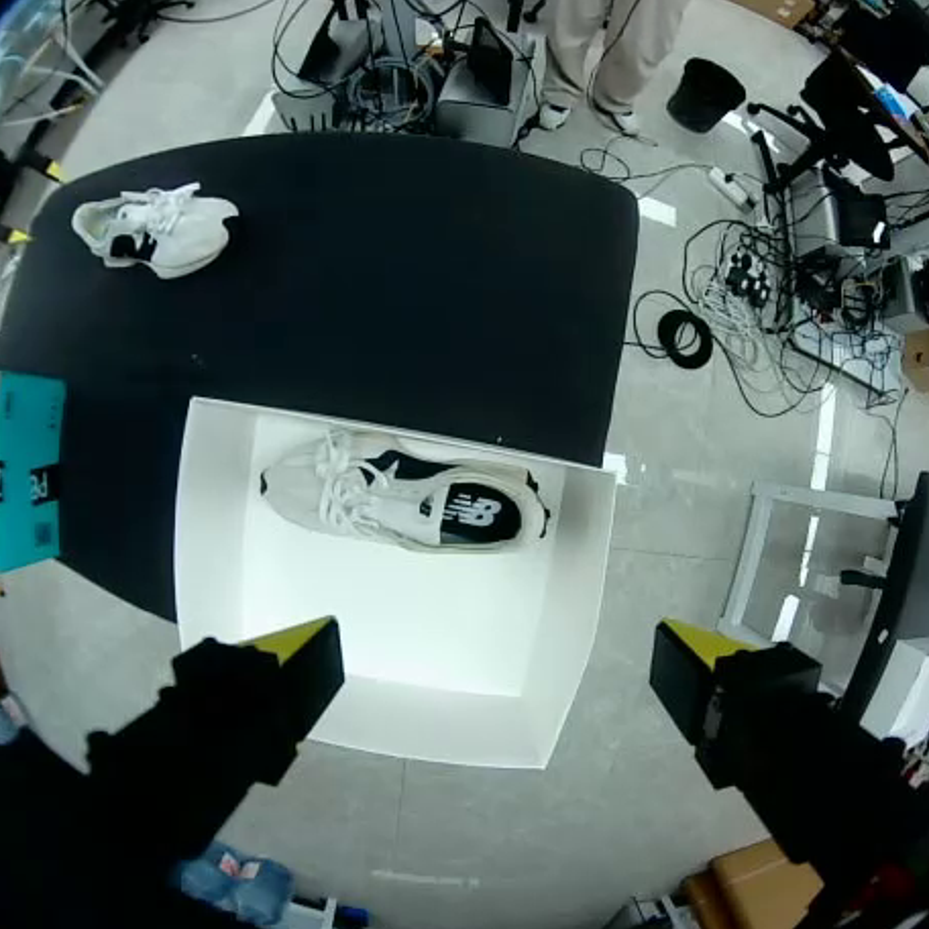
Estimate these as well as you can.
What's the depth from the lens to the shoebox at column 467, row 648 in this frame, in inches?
19.0 in
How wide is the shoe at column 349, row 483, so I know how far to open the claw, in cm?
8.4 cm
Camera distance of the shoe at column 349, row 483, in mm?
383 mm
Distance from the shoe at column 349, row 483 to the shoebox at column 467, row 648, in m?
0.244 m
